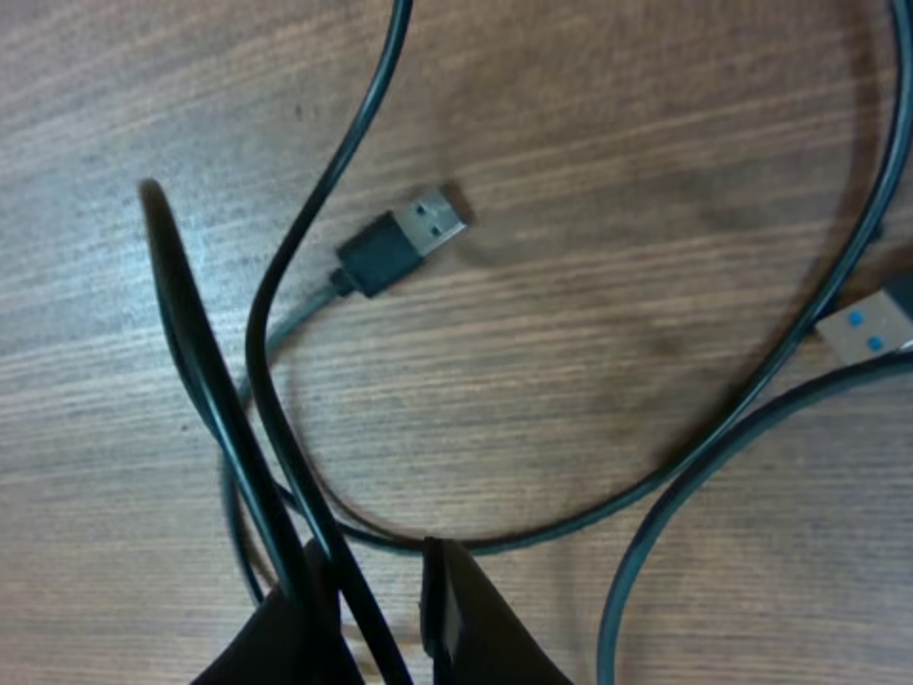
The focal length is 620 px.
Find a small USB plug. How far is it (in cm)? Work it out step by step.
Position in the image: (387, 250)
Opposite edges: (334, 284), (452, 206)
Apparent span = sqrt((452 - 334)^2 + (284 - 206)^2) = 141 px
Physical span: about 3.6 cm
Depth = focal length * physical span / apparent span = 620 * 3.6 / 141 = 15.8 cm
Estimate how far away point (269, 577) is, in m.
0.18
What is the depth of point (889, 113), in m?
0.12
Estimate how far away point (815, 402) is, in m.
0.13
